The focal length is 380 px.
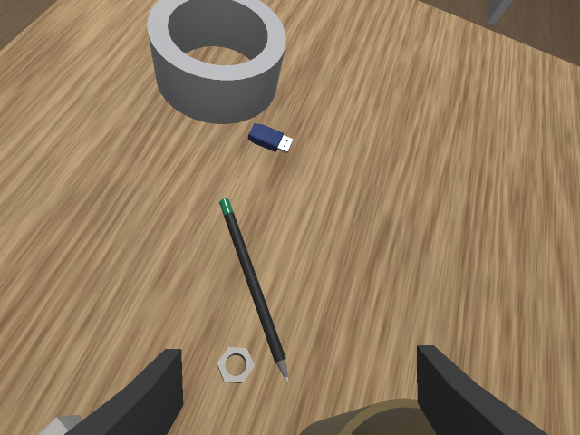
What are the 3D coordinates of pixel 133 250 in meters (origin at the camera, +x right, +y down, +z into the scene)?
(-0.105, 0.022, 0.252)

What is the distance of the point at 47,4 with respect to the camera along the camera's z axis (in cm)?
156.6

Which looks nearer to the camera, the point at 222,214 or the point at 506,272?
the point at 222,214

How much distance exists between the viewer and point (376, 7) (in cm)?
42.0

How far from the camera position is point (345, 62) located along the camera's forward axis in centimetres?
37.1

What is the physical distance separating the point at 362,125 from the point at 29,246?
0.890 ft

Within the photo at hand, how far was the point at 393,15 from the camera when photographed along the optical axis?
419mm

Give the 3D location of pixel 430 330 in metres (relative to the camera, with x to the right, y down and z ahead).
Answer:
(0.100, 0.080, 0.266)

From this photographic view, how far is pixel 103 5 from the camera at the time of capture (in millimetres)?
344

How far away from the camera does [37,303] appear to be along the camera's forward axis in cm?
22.7

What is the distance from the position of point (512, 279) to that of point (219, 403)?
0.238 m

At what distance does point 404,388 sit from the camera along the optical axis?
0.804 feet

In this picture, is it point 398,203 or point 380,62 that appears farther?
point 380,62

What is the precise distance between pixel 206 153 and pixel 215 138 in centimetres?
1.7

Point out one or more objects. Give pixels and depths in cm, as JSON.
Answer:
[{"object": "plug", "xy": [269, 138], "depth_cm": 30.2}, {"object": "nut", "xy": [247, 362], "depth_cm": 22.5}, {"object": "pen", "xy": [255, 288], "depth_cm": 24.8}]

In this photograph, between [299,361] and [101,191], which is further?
[101,191]

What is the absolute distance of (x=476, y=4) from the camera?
216.9 centimetres

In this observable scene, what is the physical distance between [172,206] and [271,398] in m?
0.145
